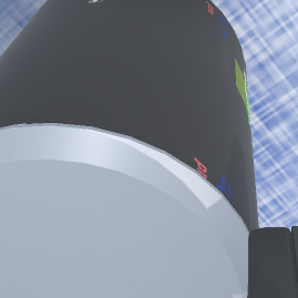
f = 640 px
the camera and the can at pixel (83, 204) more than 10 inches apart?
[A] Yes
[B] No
[B]
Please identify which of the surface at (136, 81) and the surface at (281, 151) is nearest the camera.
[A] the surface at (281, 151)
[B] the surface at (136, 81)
[B]
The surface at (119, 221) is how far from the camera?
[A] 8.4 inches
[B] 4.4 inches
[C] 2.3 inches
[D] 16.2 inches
[B]
